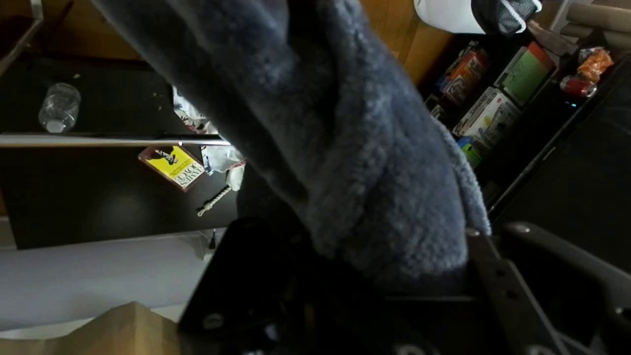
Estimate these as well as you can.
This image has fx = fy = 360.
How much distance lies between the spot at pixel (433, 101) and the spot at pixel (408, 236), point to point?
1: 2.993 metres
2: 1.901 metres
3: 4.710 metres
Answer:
2
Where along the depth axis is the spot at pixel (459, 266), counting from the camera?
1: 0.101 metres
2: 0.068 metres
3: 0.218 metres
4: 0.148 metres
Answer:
1
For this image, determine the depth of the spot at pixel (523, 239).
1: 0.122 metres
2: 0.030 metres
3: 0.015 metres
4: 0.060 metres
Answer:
1
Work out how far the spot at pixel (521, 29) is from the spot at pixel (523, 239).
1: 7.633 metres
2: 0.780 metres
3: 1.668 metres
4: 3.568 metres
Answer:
3
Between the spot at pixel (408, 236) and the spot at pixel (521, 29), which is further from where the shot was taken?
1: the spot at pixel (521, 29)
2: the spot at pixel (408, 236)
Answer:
1
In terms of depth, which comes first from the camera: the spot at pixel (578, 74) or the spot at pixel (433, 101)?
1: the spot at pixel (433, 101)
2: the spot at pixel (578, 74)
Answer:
2
